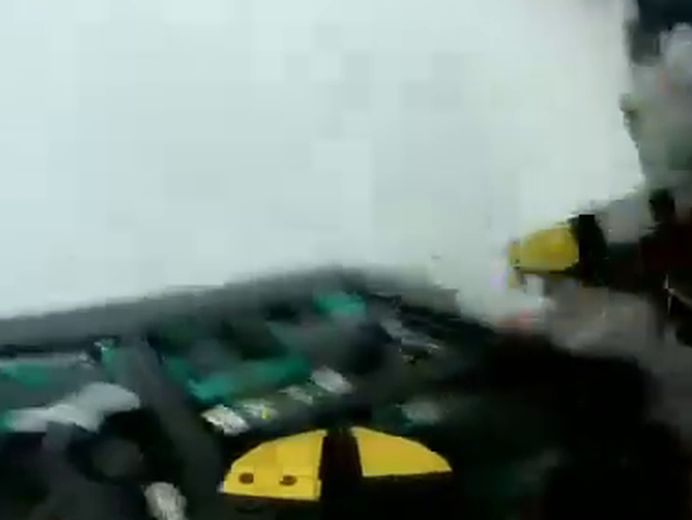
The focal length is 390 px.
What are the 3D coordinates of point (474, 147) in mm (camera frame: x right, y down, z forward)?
(372, -327, 1062)

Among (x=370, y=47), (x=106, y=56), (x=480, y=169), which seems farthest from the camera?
(x=480, y=169)

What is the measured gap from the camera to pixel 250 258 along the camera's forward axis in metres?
0.722

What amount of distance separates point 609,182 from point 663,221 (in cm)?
197.4

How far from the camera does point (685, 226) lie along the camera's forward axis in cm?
17.2

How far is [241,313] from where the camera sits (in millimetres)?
473

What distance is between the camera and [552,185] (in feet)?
4.554

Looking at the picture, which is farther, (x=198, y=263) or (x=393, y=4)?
(x=393, y=4)

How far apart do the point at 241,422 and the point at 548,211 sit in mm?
1482

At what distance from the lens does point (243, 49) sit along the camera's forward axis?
2.101 feet

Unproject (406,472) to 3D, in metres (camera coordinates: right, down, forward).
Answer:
(0.014, 0.049, 0.081)

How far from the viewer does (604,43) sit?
1.583m

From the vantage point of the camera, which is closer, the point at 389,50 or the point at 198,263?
the point at 198,263

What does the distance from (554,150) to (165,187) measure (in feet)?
4.609

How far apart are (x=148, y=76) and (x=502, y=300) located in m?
1.212

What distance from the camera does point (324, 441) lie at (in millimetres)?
100

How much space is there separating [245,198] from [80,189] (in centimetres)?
30.1

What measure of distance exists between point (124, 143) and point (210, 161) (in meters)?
0.158

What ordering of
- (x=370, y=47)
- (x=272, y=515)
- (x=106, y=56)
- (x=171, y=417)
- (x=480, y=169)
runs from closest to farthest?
(x=272, y=515) < (x=171, y=417) < (x=106, y=56) < (x=370, y=47) < (x=480, y=169)

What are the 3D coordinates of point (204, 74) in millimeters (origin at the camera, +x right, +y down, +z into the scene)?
(-251, -327, 608)

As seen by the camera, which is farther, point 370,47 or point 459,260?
point 459,260

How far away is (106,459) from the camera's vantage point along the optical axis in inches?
6.47

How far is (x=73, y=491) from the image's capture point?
0.432ft
